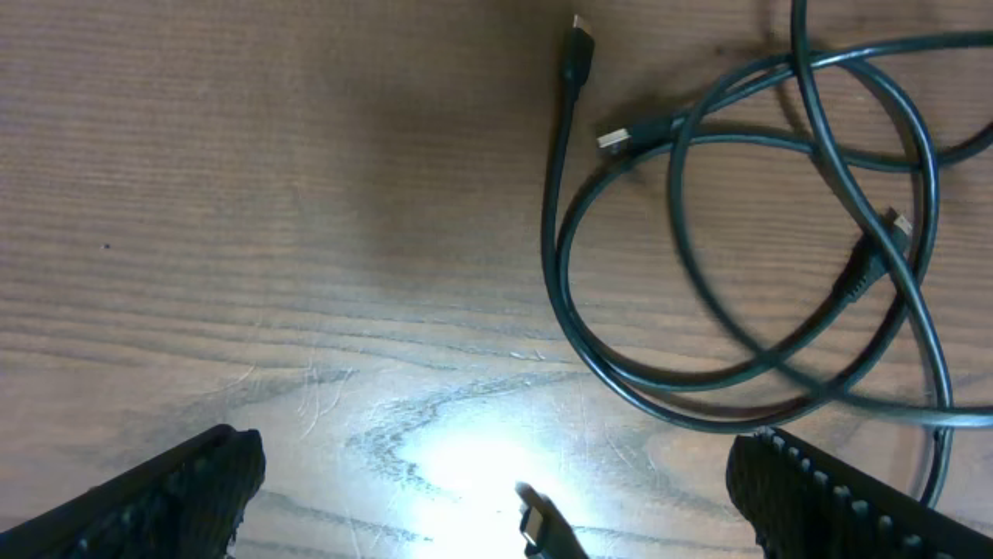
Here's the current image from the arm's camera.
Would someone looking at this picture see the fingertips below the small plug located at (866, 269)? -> yes
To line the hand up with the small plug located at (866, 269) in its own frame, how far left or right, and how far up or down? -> right by 6.8in and down by 1.1in
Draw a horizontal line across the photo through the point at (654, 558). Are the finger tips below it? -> no
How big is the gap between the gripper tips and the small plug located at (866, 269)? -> about 8.9in
